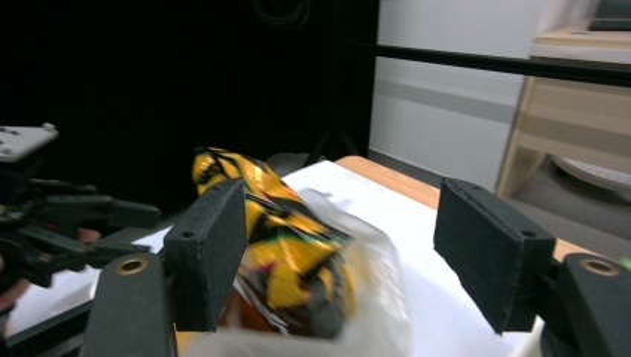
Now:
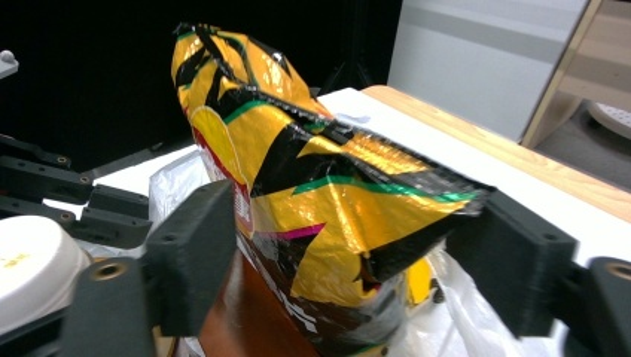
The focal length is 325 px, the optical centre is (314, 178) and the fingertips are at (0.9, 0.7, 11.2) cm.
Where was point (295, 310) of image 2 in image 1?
[273, 318]
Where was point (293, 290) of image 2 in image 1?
[269, 302]
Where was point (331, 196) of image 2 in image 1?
[281, 245]
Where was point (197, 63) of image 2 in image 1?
[209, 171]
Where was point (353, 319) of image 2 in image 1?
[305, 316]
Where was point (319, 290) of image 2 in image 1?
[281, 296]
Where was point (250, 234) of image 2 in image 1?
[246, 273]
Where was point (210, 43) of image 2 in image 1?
[217, 162]
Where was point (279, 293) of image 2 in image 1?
[263, 310]
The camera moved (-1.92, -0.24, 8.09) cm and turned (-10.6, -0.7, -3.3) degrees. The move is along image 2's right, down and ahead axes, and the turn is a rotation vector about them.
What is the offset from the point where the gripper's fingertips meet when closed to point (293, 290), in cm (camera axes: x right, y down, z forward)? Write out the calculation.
In image 1: (269, 302)
Lens distortion: small
Without the rotation = (269, 302) rotated by (10.6, 0.7, 3.3) degrees = (270, 234)
Disparity in y = 234 − 290 = -56 px
Pixels from centre = 234 − 178 = 56 px
Depth = (focal length × move down − pixels from centre × move ahead) ÷ disparity = (325 × (-0.24) − 56 × 8.09) ÷ (-56) = (-78 − 453.04) ÷ (-56) = -531.04 ÷ (-56) = 9.5 cm
Right of the camera = (x − centre x) × depth ÷ focal length = (293 − 314) × 9.5 ÷ 325 = -0.6 cm
Down from the camera = (y − centre y) × depth ÷ focal length = (290 − 178) × 9.5 ÷ 325 = 3.3 cm
From the fingertips = (right, down, depth) − fingertips = (-0.6, 3.3, 9.5) − (0.9, 0.7, 11.2) = (-1.5, 2.6, -1.7) cm
Would closing now pinch that exact spot? no
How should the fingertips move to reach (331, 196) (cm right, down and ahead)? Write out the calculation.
In image 1: (281, 245)
Lens distortion: small
Without the rotation = (281, 245) rotated by (10.6, 0.7, 3.3) degrees = (284, 182)
Disparity in x = 284 − 331 = -47 px
Pixels from centre = 284 − 314 = -30 px
Depth = (focal length × move right − pixels from centre × move ahead) ÷ disparity = (325 × (-1.92) − (-30) × 8.09) ÷ (-47) = (-624 − (-242.7)) ÷ (-47) = -381.3 ÷ (-47) = 8.1 cm
Right of the camera = (x − centre x) × depth ÷ focal length = (331 − 314) × 8.1 ÷ 325 = 0.4 cm
Down from the camera = (y − centre y) × depth ÷ focal length = (196 − 178) × 8.1 ÷ 325 = 0.4 cm
From the fingertips = (right, down, depth) − fingertips = (0.4, 0.4, 8.1) − (0.9, 0.7, 11.2) = (-0.5, -0.3, -3.1) cm
Would closing now pinch that exact spot? maybe
